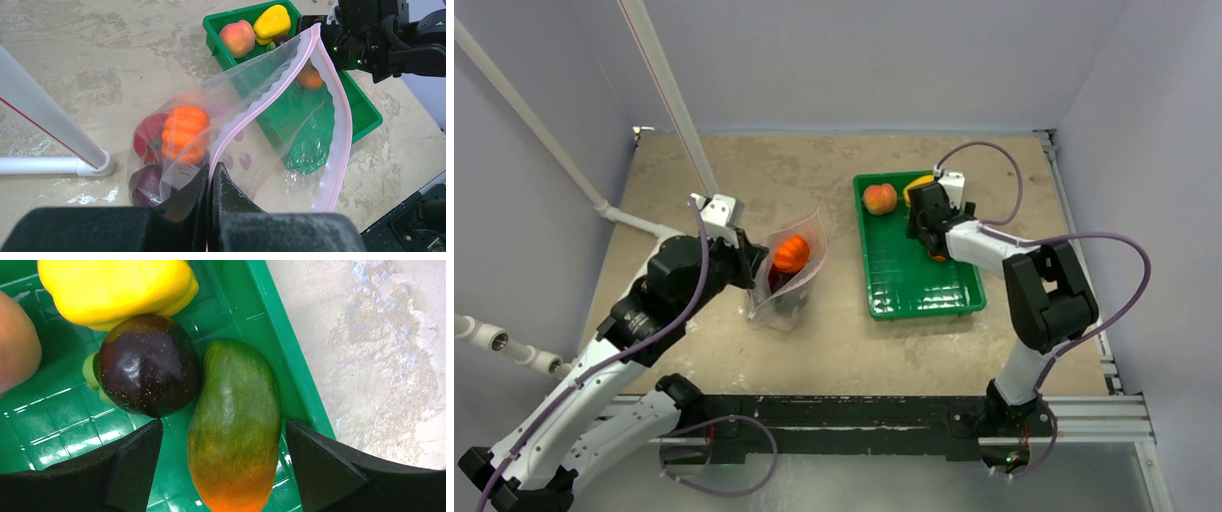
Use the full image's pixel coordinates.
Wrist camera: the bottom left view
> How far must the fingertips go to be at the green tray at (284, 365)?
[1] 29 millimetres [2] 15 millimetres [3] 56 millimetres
[3] 56 millimetres
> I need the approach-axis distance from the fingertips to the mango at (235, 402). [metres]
0.005 metres
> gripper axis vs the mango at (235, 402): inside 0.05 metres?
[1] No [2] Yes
[2] Yes
